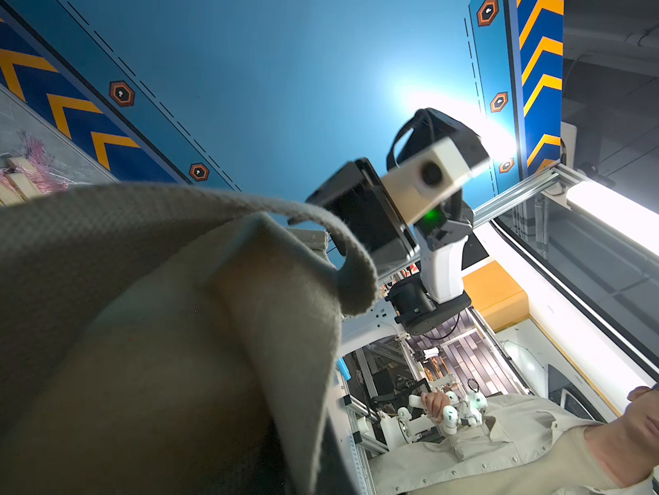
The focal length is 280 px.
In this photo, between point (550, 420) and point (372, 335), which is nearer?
point (372, 335)

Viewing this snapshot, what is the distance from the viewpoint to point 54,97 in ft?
1.57

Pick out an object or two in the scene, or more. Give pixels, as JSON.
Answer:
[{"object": "fabric", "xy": [85, 300]}]

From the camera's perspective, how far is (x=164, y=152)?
0.59 m

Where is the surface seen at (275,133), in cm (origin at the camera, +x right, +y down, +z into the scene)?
(-12.8, -24.5, 62.0)

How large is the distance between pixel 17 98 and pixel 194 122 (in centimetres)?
29.1

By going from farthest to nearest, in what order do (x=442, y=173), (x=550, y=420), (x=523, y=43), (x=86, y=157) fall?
(x=550, y=420) > (x=523, y=43) > (x=86, y=157) > (x=442, y=173)

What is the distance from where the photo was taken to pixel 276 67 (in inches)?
21.21

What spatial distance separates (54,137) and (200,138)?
0.26m

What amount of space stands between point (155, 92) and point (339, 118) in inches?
15.24

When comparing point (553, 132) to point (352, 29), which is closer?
point (352, 29)

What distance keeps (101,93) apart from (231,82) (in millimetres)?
255

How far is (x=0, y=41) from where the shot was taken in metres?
0.41

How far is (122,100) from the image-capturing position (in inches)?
19.94

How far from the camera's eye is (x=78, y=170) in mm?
458

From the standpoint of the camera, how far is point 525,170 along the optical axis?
2.773 feet

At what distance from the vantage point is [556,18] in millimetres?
605

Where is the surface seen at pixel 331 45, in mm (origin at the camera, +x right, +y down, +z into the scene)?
(1, -372, 538)
